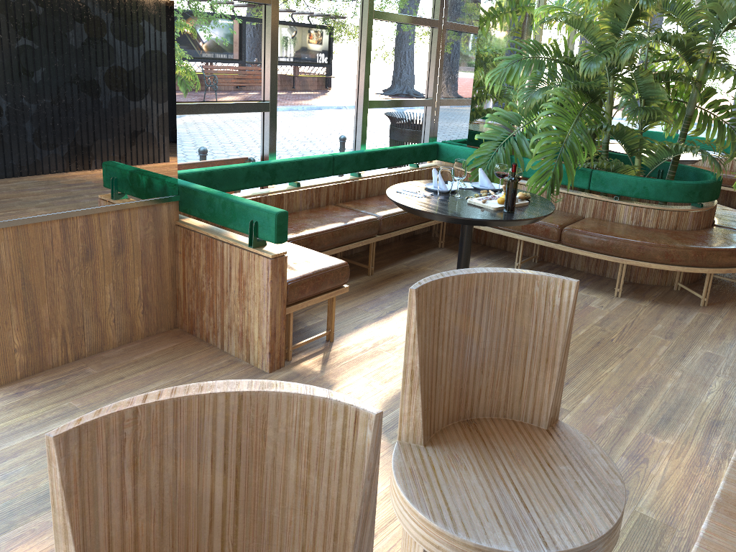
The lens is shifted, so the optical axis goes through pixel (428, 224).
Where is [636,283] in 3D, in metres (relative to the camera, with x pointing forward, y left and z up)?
(5.09, -1.66, -0.47)

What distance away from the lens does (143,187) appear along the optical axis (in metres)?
3.32

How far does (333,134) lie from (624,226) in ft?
7.79

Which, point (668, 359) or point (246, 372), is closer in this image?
point (246, 372)

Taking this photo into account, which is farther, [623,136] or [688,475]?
[623,136]

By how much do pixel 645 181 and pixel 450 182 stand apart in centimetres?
181

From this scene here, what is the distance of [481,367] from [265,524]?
765mm

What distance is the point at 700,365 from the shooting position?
3.75m

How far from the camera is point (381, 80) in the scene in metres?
5.35

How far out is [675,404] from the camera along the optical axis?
3288 mm

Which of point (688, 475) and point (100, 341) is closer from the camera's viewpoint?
point (688, 475)

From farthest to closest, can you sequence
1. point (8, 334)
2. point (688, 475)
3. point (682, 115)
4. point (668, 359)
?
point (682, 115) > point (668, 359) > point (8, 334) > point (688, 475)

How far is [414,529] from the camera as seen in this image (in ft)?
4.46

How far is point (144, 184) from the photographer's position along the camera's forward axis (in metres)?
3.32

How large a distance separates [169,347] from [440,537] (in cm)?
256

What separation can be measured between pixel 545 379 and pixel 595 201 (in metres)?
3.64

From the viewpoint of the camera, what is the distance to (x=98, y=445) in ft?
2.93

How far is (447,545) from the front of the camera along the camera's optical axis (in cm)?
130

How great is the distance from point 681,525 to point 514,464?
1294mm

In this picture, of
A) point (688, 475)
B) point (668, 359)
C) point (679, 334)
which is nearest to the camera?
point (688, 475)

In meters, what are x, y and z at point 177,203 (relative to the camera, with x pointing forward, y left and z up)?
(3.50, 1.38, 0.12)

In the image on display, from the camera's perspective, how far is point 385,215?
468 cm

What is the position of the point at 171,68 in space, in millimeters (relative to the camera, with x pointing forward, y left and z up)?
(3300, 1333, 808)
